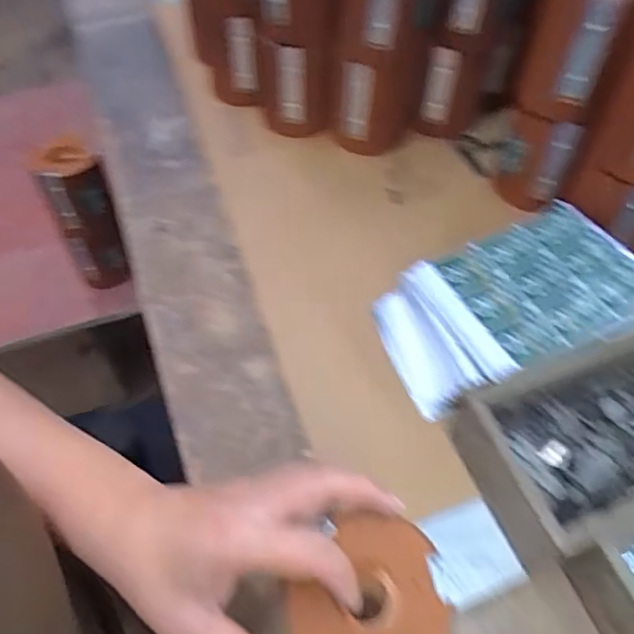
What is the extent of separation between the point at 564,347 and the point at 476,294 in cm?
6.9

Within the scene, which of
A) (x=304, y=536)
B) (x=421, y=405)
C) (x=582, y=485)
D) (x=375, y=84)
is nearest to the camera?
(x=304, y=536)

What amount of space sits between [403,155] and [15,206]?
62.8 cm

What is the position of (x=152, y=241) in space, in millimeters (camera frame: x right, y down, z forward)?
(-155, -71, 539)

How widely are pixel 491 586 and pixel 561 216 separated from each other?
10.97 inches

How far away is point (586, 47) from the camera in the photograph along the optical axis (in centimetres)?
41.8

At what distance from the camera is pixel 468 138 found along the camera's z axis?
611 mm

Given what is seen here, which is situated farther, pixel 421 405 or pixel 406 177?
pixel 406 177

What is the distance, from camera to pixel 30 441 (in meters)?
0.308

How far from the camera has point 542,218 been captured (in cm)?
46.1

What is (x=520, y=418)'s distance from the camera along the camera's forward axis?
381 millimetres

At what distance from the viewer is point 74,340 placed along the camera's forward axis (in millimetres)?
975

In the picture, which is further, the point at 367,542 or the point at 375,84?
the point at 375,84

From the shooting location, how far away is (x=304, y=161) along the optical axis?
0.585 metres

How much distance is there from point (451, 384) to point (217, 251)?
0.248 metres

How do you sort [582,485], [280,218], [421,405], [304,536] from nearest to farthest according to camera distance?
[304,536] → [582,485] → [421,405] → [280,218]

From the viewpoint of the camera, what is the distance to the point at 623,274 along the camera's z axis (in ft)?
1.367

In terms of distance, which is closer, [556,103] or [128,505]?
[128,505]

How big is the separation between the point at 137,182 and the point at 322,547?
45.8cm

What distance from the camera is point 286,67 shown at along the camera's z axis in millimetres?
544

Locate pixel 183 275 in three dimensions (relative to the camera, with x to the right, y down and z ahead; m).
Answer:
(-0.119, -0.038, 0.513)

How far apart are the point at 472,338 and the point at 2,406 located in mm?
295

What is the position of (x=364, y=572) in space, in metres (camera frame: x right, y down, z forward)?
(0.023, 0.125, 0.286)
